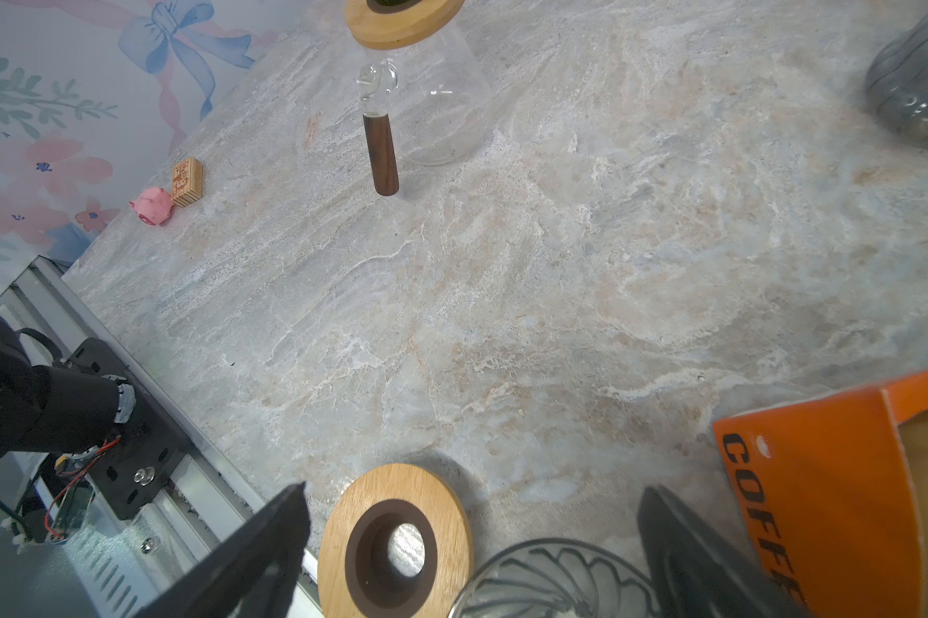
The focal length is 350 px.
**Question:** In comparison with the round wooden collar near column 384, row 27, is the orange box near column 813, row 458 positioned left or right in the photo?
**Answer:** right

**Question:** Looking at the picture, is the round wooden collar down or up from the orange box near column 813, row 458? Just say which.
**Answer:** up

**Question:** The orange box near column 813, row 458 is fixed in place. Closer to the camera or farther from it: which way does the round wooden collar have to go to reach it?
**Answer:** closer

